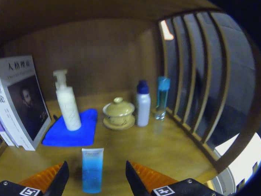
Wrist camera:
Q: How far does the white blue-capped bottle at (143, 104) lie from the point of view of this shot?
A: 305 mm
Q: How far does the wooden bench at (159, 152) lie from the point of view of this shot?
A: 240 mm
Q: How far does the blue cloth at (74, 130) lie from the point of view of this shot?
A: 277 mm
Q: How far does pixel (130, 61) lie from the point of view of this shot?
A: 370 mm
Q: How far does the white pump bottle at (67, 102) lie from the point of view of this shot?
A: 258 mm
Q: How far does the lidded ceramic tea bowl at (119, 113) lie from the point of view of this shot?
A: 294 mm
